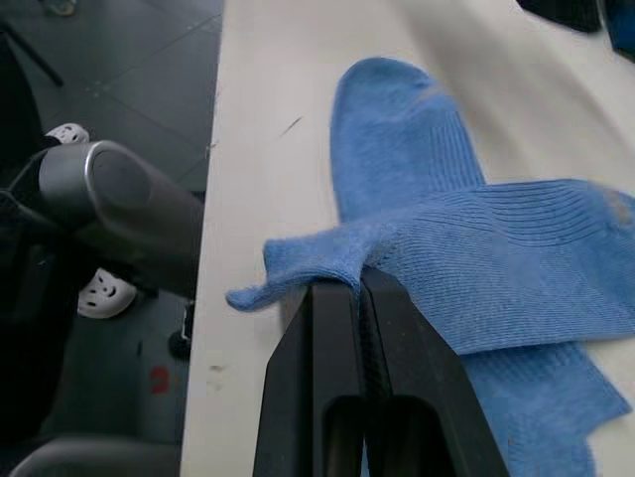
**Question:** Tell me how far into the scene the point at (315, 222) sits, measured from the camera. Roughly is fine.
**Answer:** 7 inches

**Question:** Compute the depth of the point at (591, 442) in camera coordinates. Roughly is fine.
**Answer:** 5 inches

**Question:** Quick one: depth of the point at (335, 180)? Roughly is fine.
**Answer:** 7 inches

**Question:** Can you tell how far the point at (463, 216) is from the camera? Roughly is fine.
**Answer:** 6 inches

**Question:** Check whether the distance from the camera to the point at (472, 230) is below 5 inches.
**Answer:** no

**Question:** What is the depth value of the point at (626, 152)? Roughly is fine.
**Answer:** 9 inches

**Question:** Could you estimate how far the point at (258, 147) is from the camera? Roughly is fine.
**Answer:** 8 inches

